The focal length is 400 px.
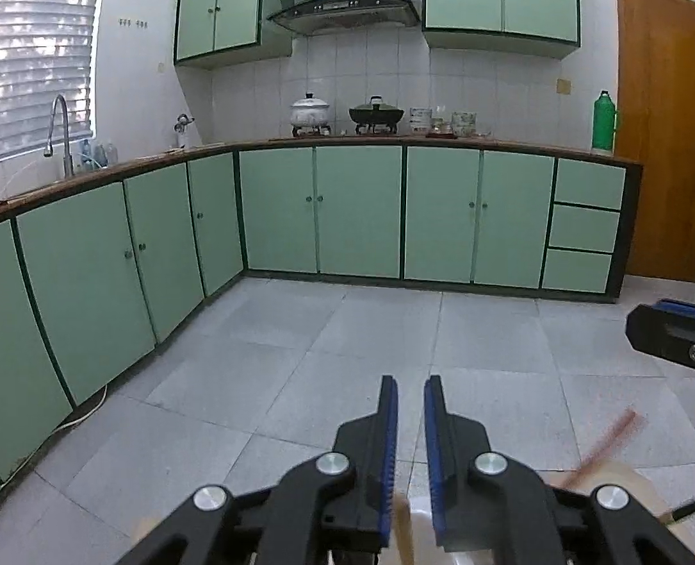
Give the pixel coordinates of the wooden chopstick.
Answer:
(405, 540)

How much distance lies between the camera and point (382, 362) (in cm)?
147.3

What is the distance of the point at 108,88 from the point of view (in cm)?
164.8

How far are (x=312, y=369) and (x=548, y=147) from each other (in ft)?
4.861

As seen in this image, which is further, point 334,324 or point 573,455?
point 334,324

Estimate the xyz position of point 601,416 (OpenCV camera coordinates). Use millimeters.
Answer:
(832, 450, 1058)

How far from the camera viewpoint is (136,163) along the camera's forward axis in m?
1.414

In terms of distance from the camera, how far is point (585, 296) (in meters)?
1.813

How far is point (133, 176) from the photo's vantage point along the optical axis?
1342 millimetres

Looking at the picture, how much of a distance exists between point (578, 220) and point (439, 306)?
82.8 cm

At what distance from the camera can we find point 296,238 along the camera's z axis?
218.2cm

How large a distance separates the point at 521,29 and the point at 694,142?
57.58 inches

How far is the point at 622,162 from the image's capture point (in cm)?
150.0

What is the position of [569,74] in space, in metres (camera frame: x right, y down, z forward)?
(1.280, -1.284, 1.856)

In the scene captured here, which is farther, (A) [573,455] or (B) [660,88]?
(B) [660,88]

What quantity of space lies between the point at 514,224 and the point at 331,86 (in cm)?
144.9

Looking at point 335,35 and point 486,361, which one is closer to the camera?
point 486,361

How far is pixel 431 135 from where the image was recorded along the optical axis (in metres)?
1.850
